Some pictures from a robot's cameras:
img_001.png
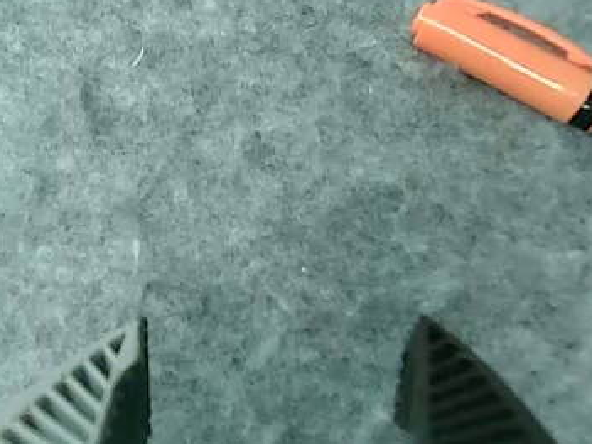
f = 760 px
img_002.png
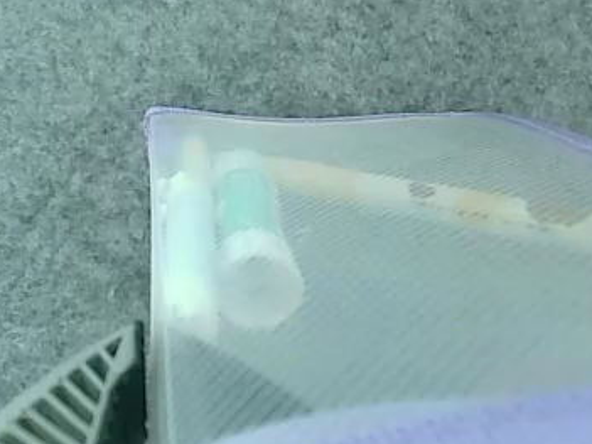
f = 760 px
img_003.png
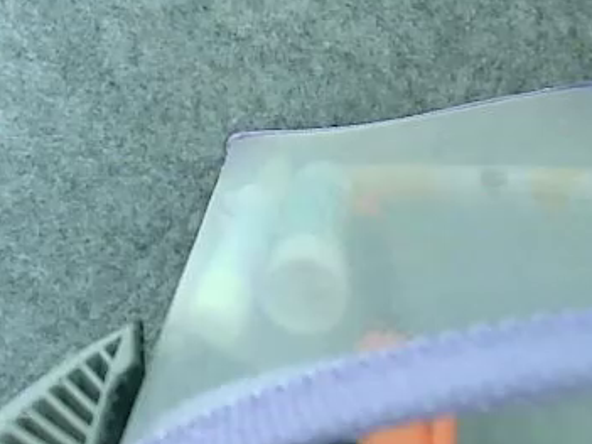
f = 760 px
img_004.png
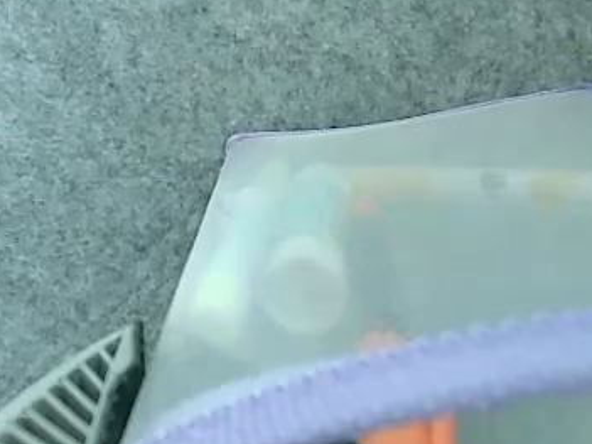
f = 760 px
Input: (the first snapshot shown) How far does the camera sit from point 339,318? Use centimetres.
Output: Approximately 16.1 cm.
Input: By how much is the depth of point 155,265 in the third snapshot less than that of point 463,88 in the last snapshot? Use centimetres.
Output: 4.3 cm.
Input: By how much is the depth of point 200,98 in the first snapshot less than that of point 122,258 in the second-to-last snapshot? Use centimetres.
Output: 8.5 cm.
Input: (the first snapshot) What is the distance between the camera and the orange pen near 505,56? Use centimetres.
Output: Approximately 17.3 cm.
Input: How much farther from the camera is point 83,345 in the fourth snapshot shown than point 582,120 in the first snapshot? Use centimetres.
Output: 8.0 cm.
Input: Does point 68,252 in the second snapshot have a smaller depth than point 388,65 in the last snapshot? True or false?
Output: True.
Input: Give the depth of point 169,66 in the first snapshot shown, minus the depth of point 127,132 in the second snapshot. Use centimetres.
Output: -8.6 cm.
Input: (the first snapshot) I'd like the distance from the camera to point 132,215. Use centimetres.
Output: Approximately 16.4 cm.
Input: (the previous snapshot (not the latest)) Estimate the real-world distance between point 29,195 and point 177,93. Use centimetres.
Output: Approximately 6.3 cm.
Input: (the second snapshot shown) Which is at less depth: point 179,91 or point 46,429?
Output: Point 46,429.
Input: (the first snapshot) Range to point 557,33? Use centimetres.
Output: Approximately 18.8 cm.
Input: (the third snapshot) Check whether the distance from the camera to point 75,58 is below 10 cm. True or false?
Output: False.
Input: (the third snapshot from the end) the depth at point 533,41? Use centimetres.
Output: Approximately 31.8 cm.
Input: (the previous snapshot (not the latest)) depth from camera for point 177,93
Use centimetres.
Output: Approximately 26.8 cm.
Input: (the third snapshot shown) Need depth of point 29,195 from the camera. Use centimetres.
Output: Approximately 25.0 cm.
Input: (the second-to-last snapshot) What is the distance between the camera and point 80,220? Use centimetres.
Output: Approximately 25.5 cm.
